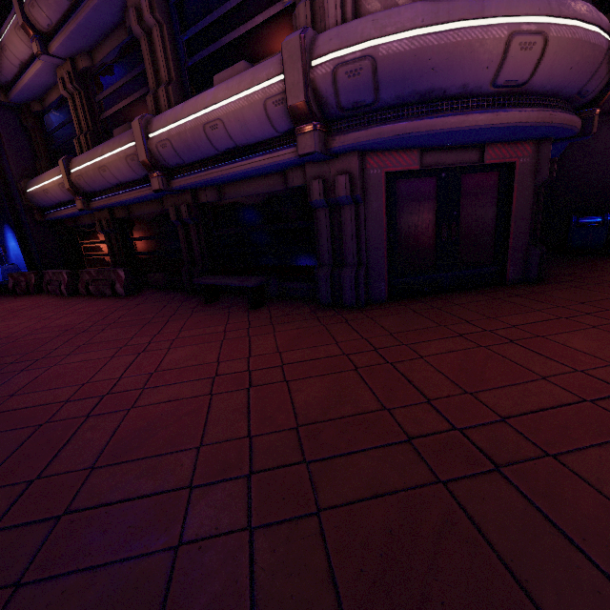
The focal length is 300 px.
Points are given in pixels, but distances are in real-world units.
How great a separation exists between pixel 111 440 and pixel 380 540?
101 inches

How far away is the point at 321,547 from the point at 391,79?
554 centimetres

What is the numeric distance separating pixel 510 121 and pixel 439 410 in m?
4.72

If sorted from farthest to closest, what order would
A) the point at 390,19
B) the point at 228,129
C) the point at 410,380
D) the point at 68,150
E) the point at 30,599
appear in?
the point at 68,150 > the point at 228,129 > the point at 390,19 > the point at 410,380 > the point at 30,599

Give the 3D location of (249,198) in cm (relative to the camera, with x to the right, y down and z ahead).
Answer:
(-141, -268, 770)

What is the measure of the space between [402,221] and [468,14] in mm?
3075

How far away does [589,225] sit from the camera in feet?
30.3

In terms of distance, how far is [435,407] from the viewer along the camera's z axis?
2.93 metres

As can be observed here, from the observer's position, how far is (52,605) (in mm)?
1630

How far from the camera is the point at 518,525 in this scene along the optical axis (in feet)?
5.90

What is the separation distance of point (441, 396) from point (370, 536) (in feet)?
5.53

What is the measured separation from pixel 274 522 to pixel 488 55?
6002mm

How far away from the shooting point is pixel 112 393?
12.5 ft

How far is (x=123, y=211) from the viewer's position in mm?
11055

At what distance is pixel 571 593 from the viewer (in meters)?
1.47

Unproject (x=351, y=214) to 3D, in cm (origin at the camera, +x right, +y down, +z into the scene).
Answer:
(90, -175, 593)

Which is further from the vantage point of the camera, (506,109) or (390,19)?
(506,109)

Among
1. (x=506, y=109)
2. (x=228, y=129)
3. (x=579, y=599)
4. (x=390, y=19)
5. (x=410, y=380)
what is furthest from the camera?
(x=228, y=129)

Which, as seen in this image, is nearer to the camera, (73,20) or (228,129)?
(228,129)

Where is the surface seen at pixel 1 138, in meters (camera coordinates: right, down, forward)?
(-12.64, -6.93, 12.70)

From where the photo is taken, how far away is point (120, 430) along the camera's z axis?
3059 mm

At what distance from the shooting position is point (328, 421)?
2879mm

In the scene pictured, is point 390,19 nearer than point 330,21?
Yes
